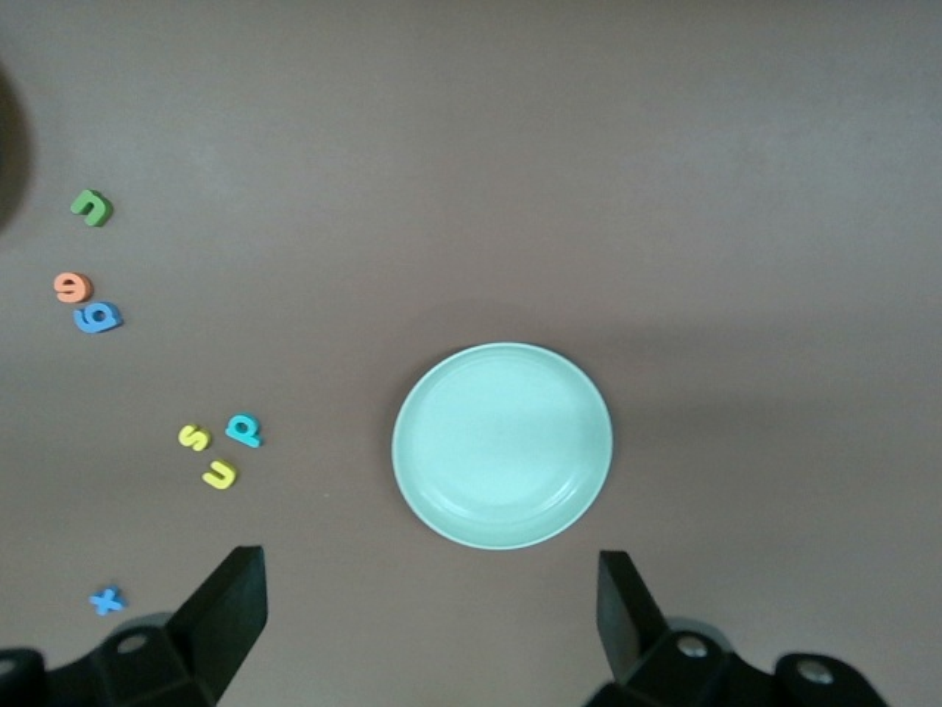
end effector to the round mint-green plate at pixel (502, 435) axial:
364 mm
the round mint-green plate at pixel (502, 435) sideways distance from gripper:
right: 40 mm
